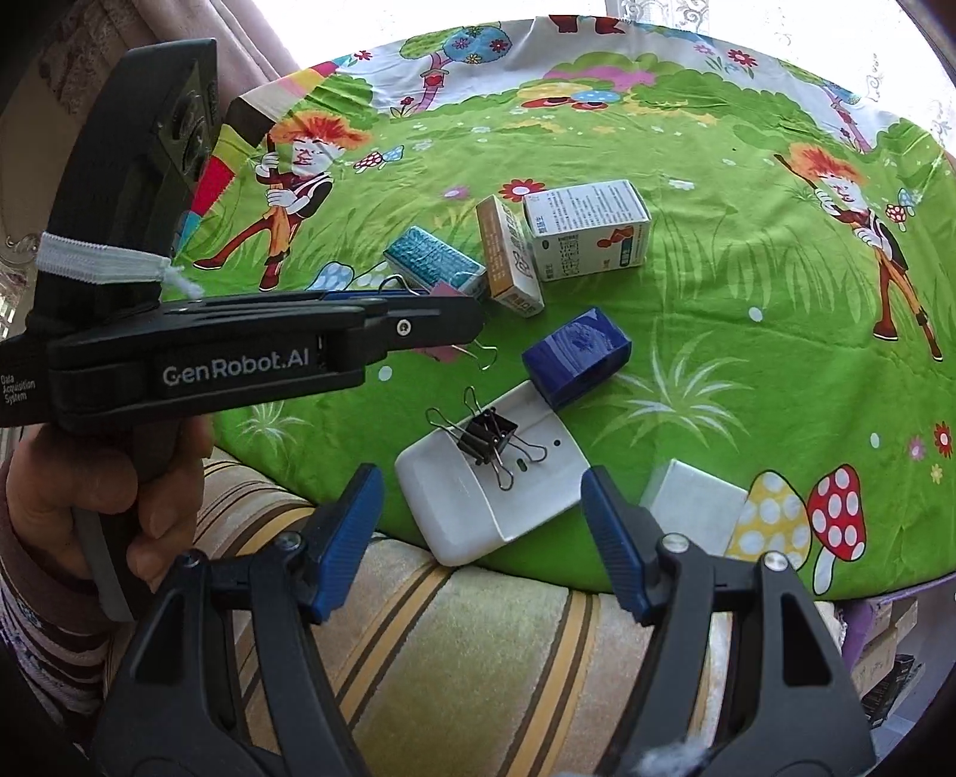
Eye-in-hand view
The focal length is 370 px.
The width across the navy box at <576, 357> works out to 1.3 inches.
The maximum extent of the navy box at <576, 357> is roughly 2.0 inches.
From the lens, the striped cushion at <479, 644> is about 4.3 inches away.
The depth of the white tray at <473, 519> is 5.9 inches.
The distance of the black binder clip at <493, 439> from the navy box at <576, 357> is about 2.1 inches.
